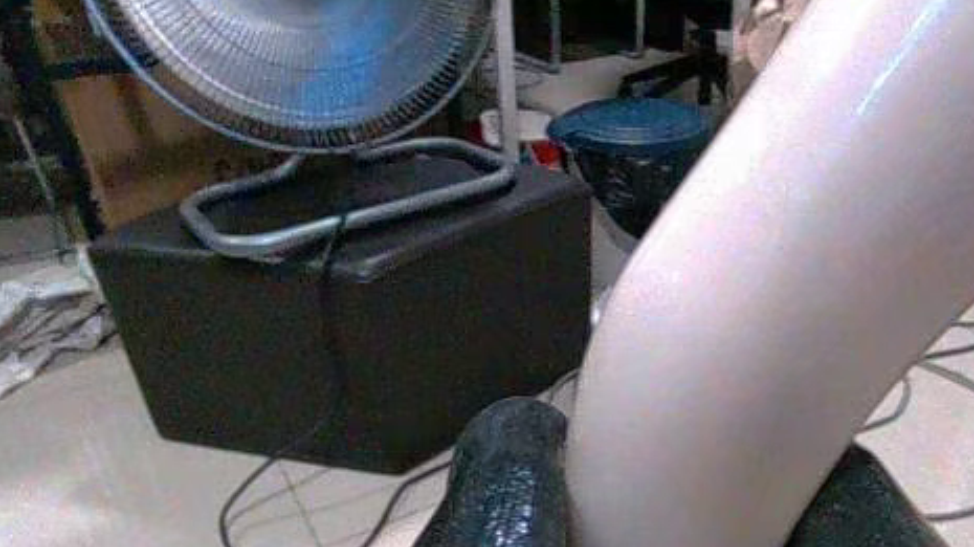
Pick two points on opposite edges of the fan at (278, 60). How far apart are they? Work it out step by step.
Actual size: about 35.4 cm
Endpoints: (136, 72), (487, 44)
Apparent size = sqrt((487 - 136)^2 + (72 - 44)^2) = 352 px
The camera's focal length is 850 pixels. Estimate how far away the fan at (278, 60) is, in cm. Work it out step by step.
Distance = focal length * actual size / apparent size = 850 * 35.4 / 352 = 85.5 cm
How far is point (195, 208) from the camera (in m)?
0.95
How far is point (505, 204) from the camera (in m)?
1.00
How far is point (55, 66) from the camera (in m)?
0.98
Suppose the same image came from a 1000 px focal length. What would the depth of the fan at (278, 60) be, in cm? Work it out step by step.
Distance = focal length * actual size / apparent size = 1000 * 35.4 / 352 = 100.6 cm
